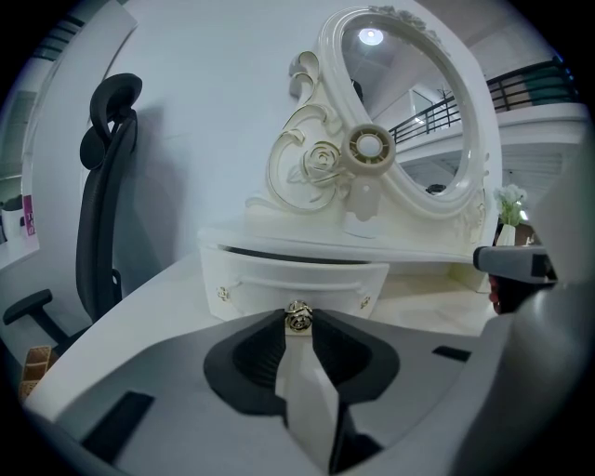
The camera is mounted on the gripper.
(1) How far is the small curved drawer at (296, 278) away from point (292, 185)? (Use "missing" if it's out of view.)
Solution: 15.9 cm
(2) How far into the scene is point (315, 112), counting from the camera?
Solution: 18.1 cm
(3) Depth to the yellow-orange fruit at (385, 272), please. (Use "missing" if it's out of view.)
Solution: missing
